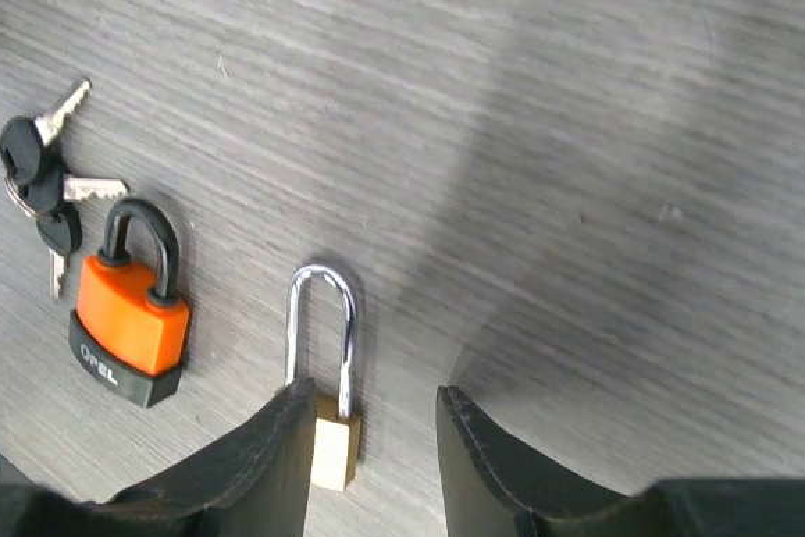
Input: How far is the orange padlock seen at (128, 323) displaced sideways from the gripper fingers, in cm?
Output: About 8.4 centimetres to the left, I think.
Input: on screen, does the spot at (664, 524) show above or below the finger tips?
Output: The spot at (664, 524) appears below the finger tips in the frame.
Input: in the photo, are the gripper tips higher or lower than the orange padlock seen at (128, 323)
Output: In the photo, the gripper tips appear lower than the orange padlock seen at (128, 323).
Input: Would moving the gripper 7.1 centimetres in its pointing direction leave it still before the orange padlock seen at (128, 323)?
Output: no
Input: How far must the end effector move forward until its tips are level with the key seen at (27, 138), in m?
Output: 0.091 metres more.
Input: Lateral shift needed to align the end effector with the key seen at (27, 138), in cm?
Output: Approximately 12.2 centimetres to the left.
